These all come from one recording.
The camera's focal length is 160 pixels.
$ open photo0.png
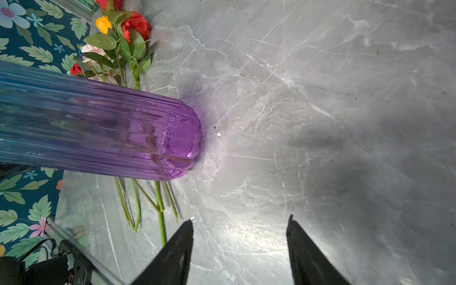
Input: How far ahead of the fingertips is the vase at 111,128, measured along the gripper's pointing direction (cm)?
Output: Approximately 8.0 cm.
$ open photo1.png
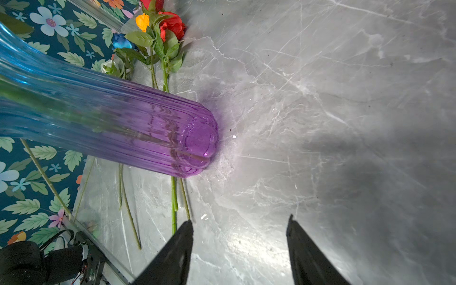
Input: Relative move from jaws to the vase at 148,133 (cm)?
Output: 9.7 cm left, 1.3 cm up, 9.9 cm forward.
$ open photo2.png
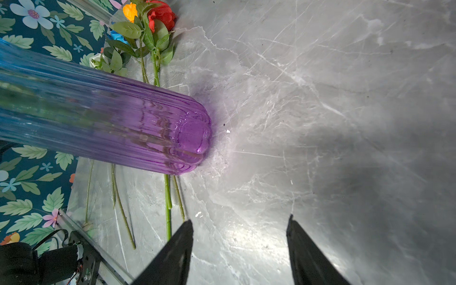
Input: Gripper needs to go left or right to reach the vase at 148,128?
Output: Left.
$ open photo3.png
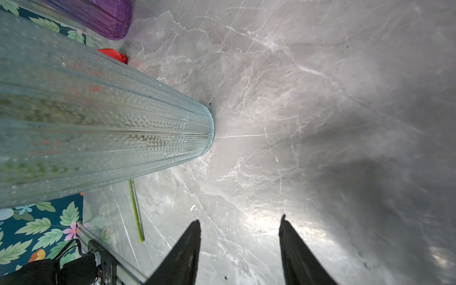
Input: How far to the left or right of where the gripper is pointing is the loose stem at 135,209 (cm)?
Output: 19.6 cm left.
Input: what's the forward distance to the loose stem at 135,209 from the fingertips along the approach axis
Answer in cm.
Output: Approximately 15.8 cm.
